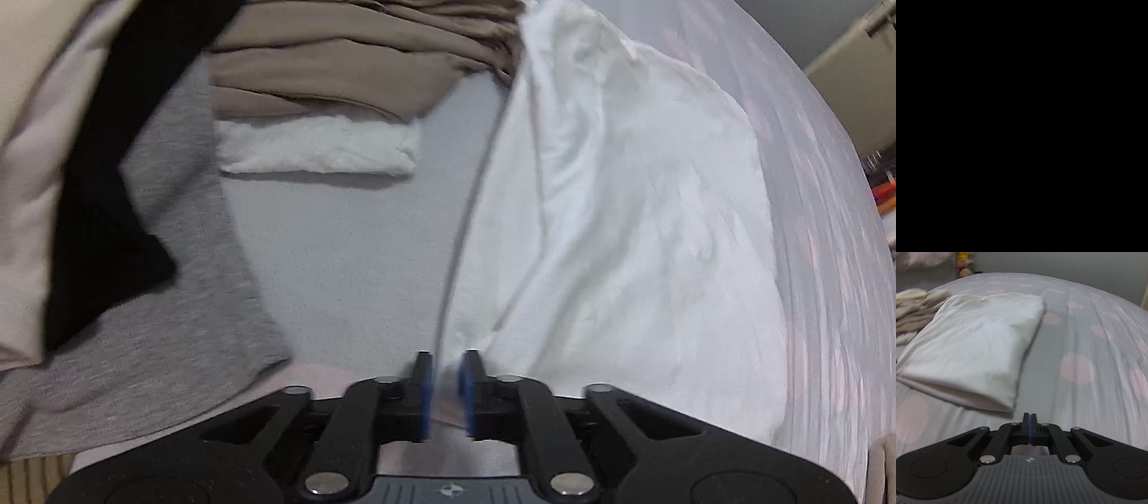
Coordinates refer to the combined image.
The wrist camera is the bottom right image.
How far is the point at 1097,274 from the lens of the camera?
3.832ft

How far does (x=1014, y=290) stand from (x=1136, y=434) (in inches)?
23.30

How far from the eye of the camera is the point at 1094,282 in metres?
1.26

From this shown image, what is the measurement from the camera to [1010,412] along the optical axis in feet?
0.51

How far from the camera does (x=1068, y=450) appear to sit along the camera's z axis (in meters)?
0.06

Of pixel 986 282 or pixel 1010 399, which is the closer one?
pixel 1010 399

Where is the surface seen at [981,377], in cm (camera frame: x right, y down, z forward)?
(-4.6, -0.1, 16.2)

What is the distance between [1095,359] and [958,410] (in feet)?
0.73

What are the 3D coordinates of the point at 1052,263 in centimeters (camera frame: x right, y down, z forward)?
(31.8, -133.4, 127.5)

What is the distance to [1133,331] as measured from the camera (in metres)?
0.34

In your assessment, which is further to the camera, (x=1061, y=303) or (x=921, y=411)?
(x=1061, y=303)

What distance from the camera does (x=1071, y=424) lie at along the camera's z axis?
146mm

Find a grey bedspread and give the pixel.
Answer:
(1101,333)

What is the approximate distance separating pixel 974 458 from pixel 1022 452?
66mm

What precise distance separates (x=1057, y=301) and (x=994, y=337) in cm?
31.7

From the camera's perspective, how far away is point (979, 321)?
0.26 meters

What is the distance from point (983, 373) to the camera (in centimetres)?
16.5

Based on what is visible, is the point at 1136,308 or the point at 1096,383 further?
the point at 1136,308
